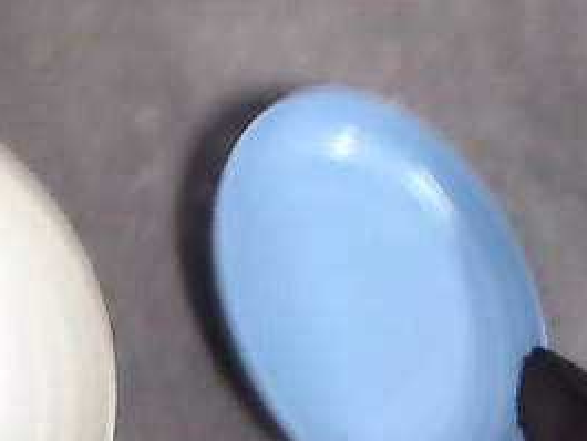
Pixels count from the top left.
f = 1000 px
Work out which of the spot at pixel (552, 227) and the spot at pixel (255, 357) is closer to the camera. The spot at pixel (255, 357).
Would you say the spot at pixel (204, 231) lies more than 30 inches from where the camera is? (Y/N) N.
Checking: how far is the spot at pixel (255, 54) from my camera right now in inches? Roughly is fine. 20 inches.
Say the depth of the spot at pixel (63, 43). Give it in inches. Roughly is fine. 17 inches.
